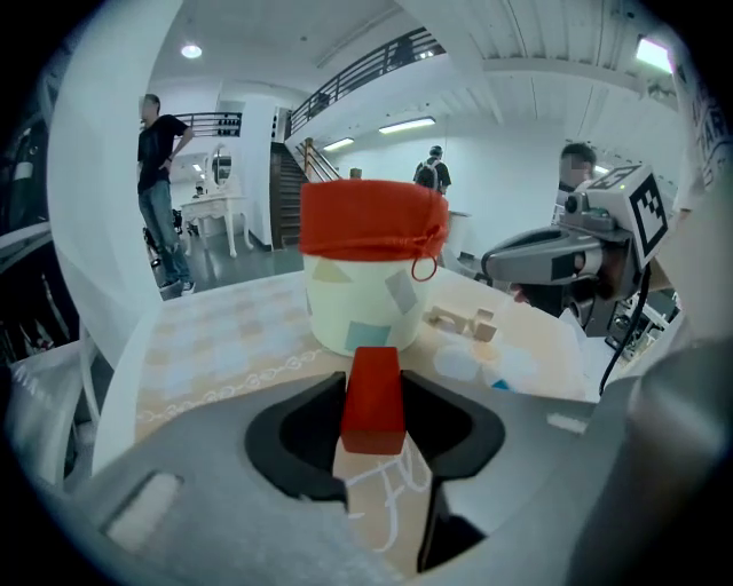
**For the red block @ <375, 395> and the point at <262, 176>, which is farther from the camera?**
The point at <262, 176>, it's more distant.

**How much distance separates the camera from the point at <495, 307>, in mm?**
Looks like 353 mm.

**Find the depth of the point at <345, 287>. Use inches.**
Looks like 6.5 in.

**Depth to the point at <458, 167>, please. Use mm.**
The depth is 2483 mm.

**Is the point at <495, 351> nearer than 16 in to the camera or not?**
Yes

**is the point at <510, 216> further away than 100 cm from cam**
Yes

